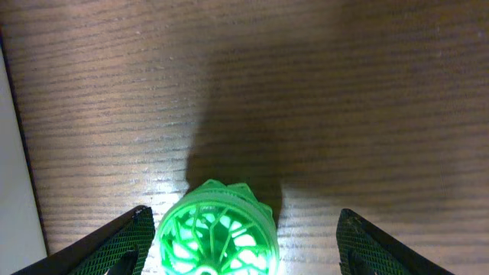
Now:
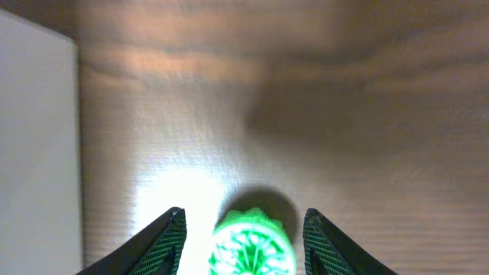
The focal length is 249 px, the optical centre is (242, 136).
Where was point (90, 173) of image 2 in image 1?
[28, 101]
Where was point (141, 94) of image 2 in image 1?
out of view
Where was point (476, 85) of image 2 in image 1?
out of view
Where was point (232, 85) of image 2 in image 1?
out of view
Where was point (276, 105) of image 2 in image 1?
out of view
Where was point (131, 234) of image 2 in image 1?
[89, 174]
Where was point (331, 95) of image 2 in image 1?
out of view
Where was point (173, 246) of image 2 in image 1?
on the gripper
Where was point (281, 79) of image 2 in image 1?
out of view
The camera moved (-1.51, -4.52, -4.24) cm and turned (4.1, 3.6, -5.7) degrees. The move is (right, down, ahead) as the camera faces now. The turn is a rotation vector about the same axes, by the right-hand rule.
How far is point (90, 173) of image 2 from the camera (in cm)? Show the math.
In image 1: (28, 101)
Lens distortion: small
With the camera's turn undone = (28, 101) rotated by (-4.1, -3.6, 5.7) degrees = (6, 95)
Disparity in x = 6 - 90 = -84 px
Pixels from centre = 6 - 242 = -236 px
Depth = (focal length * move right - pixels from centre * move ahead) / disparity = (249 * (-1.51) - (-236) * (-4.24)) / (-84) = (-375.99 - 1000.64) / (-84) = -1376.63 / (-84) = 16.4 cm
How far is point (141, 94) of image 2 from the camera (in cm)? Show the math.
In image 1: out of view, so can't triangulate
Depth by eye ~ 15.7 cm
